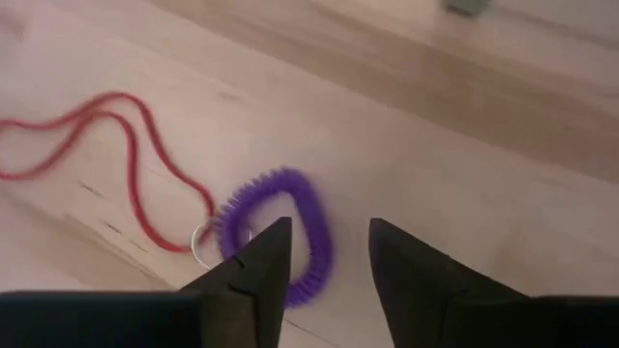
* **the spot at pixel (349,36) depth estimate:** 12.8 centimetres
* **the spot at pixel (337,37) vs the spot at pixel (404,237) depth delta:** 4.3 centimetres
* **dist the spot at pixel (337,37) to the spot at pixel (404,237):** 8.7 centimetres
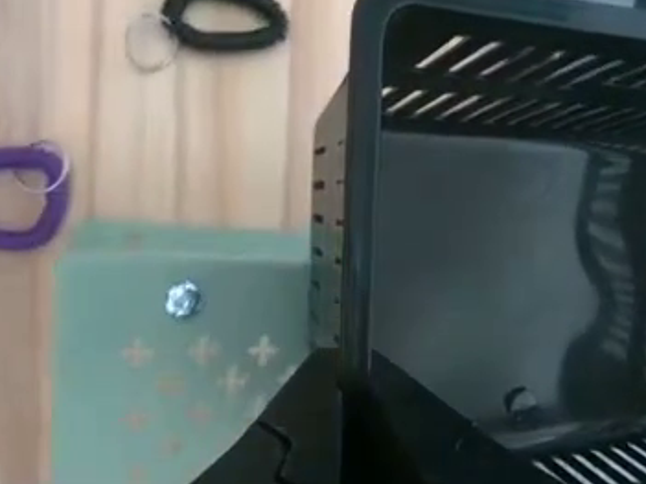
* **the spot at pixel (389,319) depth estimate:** 16.6 centimetres
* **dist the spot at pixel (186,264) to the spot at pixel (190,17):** 18.2 centimetres
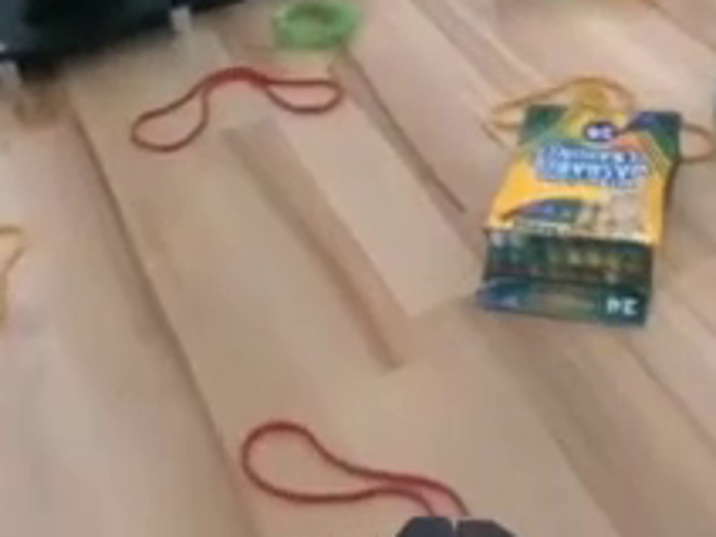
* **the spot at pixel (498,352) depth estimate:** 44.4 centimetres
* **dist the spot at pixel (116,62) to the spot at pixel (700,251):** 36.1 centimetres
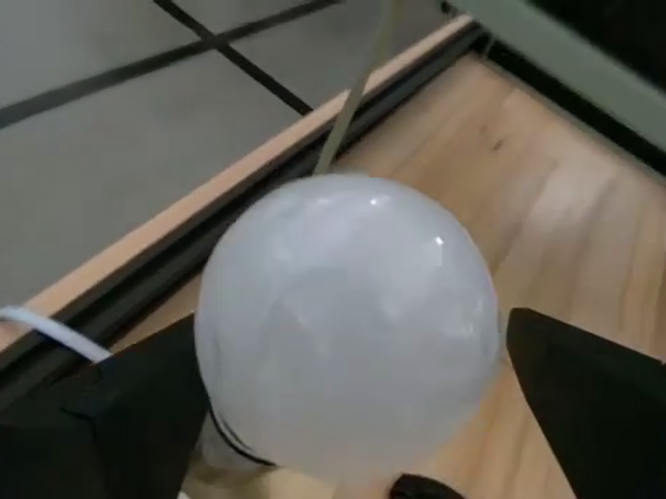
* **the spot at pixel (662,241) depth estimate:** 38.4 centimetres
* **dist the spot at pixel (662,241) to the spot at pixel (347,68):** 171.9 centimetres
